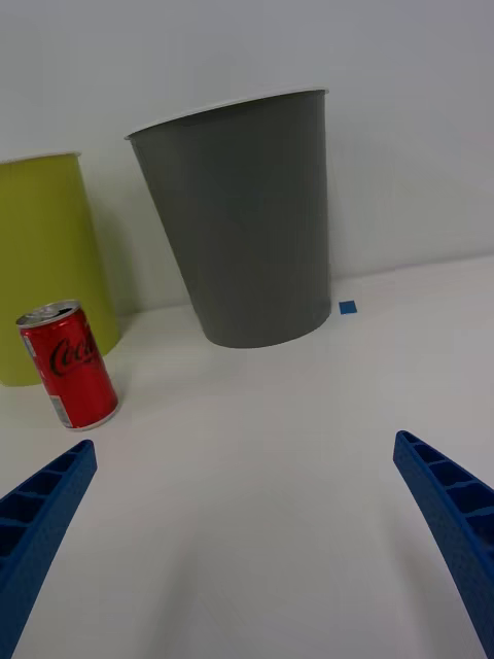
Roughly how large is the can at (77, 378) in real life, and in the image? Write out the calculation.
True span ≈ 11.2 cm
Edge pixels: (44, 306), (98, 424)
Span in the image = √((98 − 44)² + (424 − 306)²) = 130 px
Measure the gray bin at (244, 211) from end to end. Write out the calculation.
True span ≈ 22.7 cm
Edge pixels: (225, 106), (277, 343)
Span in the image = √((277 − 225)² + (343 − 106)²) = 243 px
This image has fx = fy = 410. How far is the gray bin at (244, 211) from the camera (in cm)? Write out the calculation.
Depth = focal length × true span / span in the image = 410 × 22.7 / 243 = 38.3 cm
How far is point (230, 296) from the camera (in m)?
0.407
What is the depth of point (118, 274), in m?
0.600
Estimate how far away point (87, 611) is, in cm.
20.1
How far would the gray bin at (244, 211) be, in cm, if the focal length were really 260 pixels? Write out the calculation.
Depth = focal length × true span / span in the image = 260 × 22.7 / 243 = 24.3 cm
